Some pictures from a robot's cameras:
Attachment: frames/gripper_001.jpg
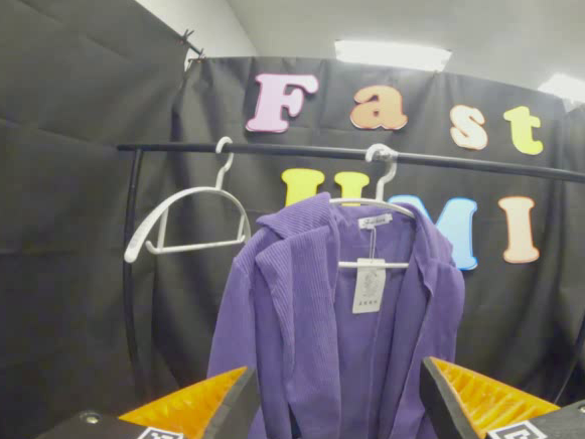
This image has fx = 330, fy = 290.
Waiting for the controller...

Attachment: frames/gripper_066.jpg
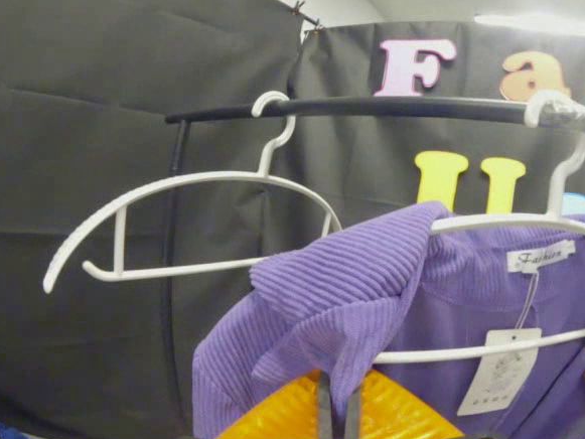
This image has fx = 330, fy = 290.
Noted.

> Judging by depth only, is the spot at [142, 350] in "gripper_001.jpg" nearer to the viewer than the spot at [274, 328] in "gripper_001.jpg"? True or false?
false
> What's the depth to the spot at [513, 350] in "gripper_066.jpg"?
Close to 16.4 cm.
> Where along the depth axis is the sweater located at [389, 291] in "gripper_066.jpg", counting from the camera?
Around 12.7 cm.
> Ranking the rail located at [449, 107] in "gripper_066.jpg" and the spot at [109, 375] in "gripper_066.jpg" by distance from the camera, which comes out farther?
It's the spot at [109, 375] in "gripper_066.jpg".
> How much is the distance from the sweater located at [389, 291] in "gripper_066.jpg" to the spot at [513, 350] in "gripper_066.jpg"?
I'd say 13.3 cm.
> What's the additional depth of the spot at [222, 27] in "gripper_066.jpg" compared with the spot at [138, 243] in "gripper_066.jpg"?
Close to 13.6 cm.
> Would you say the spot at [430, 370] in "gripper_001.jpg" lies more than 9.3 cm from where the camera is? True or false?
true
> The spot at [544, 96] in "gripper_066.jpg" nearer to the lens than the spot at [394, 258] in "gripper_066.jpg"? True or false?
false
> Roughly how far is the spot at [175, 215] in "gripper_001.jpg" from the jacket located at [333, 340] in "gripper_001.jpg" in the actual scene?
Close to 97.7 cm.
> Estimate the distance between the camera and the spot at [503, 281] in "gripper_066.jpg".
The spot at [503, 281] in "gripper_066.jpg" sits about 17.4 cm away.
